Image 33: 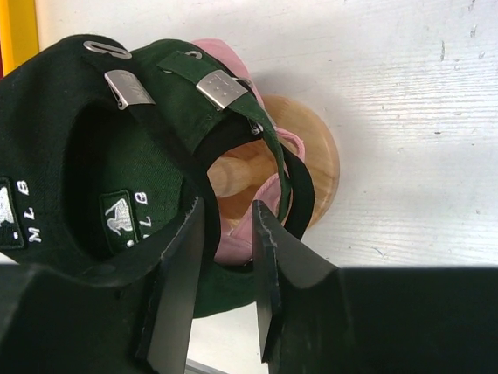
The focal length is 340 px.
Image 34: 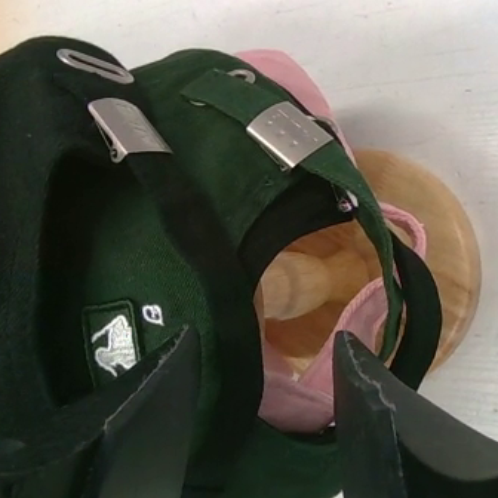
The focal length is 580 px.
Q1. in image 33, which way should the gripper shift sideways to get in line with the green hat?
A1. left

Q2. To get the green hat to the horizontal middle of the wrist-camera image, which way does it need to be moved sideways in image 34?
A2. right

